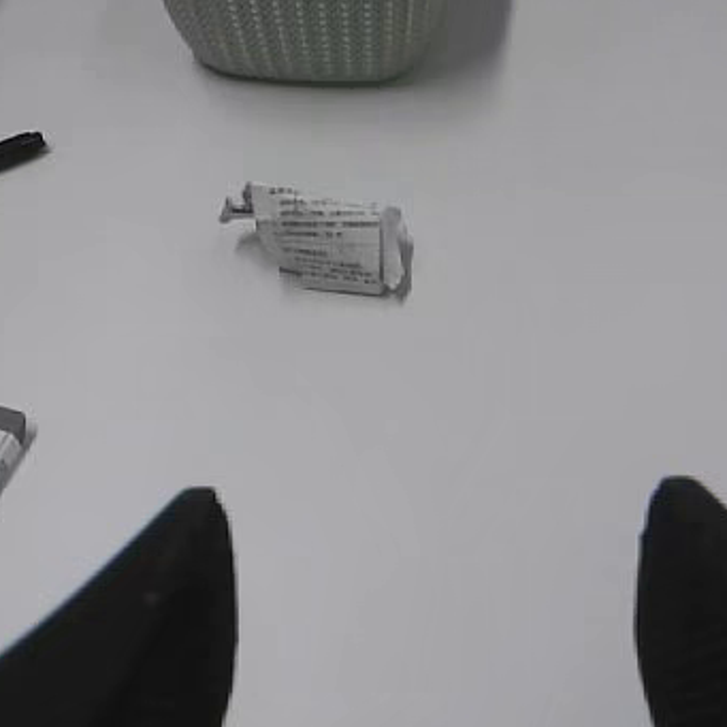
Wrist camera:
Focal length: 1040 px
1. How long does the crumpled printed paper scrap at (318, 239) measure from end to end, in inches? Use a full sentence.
Taking its longest dimension, the crumpled printed paper scrap at (318, 239) measures about 2.6in.
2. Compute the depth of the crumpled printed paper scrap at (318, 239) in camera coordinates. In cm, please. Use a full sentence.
The depth of the crumpled printed paper scrap at (318, 239) is 42.6cm.
